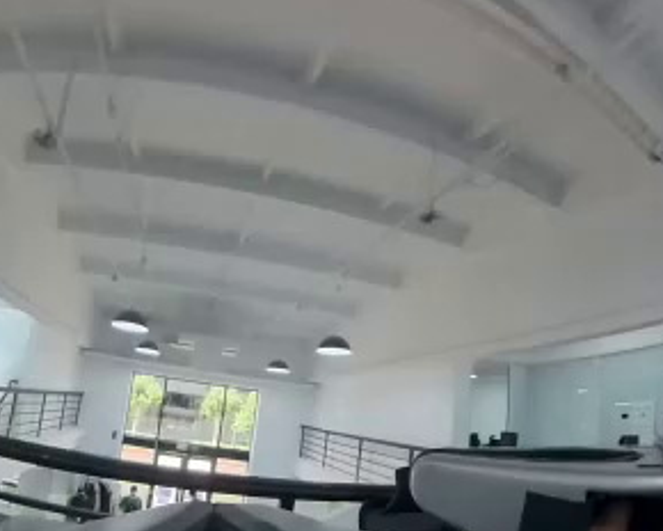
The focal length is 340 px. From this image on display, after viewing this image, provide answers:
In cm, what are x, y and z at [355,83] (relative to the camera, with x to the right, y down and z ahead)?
(24.3, -141.7, 273.9)

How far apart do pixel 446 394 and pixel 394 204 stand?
2783 millimetres

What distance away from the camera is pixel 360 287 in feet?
20.688

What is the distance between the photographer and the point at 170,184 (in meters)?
3.864

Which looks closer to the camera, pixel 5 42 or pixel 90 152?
pixel 5 42

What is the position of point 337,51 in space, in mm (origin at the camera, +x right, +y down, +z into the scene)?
(118, -1549, 2476)

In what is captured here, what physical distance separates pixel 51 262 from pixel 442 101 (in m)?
5.253

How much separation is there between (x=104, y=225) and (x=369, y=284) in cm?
442.8

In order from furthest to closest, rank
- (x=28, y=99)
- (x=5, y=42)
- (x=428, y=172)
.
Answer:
(x=428, y=172), (x=28, y=99), (x=5, y=42)

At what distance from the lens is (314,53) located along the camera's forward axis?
97.37 inches

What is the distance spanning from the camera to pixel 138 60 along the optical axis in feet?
7.167

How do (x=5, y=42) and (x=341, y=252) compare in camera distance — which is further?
(x=341, y=252)

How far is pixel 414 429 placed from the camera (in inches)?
205.22

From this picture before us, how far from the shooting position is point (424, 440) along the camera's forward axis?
4.979 meters

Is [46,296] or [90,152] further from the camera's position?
[46,296]

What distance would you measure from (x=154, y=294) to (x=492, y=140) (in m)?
6.115

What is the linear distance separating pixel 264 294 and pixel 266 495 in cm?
524.8

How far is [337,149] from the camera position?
11.520 feet

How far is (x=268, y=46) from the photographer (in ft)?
7.816

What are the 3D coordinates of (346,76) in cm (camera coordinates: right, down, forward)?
(17.5, -145.0, 268.0)

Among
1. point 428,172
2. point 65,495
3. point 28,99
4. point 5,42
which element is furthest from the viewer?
point 65,495

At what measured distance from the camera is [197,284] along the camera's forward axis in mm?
5854

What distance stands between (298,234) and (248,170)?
4.688ft
